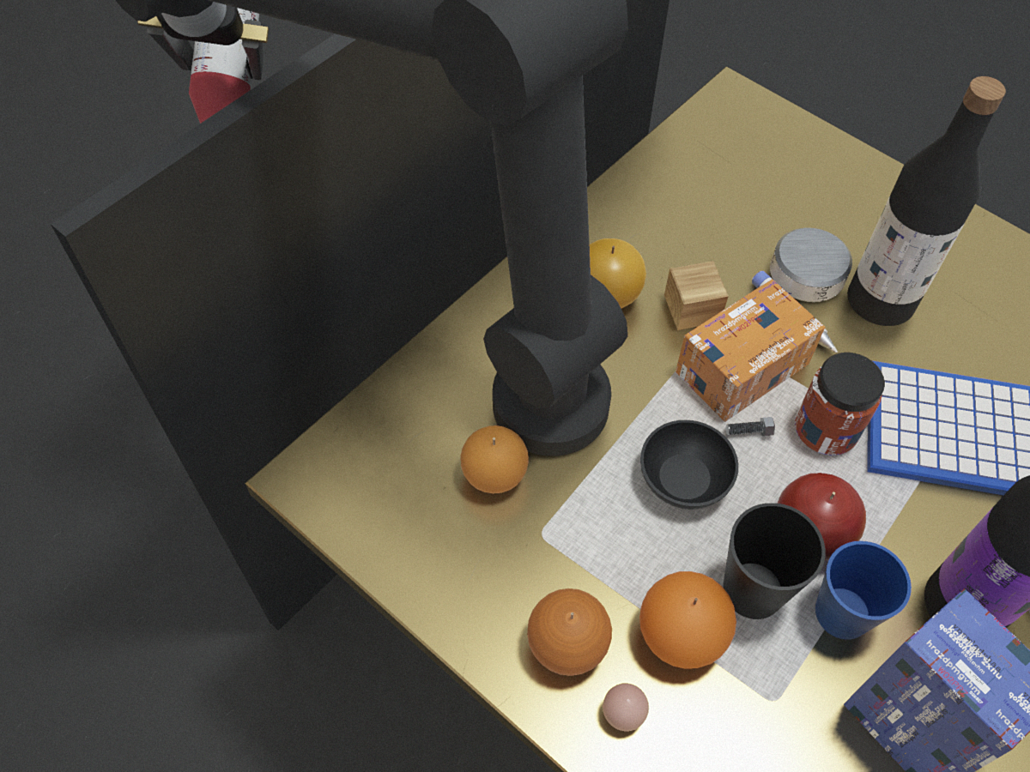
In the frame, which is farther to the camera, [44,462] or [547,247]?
[44,462]

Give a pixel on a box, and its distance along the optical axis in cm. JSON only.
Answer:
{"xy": [949, 692], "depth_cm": 75.9}

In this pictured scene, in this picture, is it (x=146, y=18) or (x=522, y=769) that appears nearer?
(x=146, y=18)

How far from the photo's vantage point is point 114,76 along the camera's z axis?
2239 mm

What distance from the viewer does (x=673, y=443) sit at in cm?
104.1

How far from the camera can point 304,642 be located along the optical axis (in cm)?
156.9

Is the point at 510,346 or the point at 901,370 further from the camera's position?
the point at 901,370

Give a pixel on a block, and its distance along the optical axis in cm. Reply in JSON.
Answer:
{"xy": [694, 294], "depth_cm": 109.5}

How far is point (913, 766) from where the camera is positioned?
866 millimetres

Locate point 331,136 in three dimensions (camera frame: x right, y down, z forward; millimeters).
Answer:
(-176, -239, 994)

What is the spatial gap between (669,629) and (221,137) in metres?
0.564

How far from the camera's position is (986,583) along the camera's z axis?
0.861m

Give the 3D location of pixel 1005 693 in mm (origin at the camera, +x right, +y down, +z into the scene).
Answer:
(356, 223, 752)

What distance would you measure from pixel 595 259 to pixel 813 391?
0.264m

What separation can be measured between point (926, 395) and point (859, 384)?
135 millimetres

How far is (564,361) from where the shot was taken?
0.925 meters

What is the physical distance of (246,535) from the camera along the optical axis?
1.326 m

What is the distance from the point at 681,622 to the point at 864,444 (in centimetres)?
31.3

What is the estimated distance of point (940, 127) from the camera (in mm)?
2178
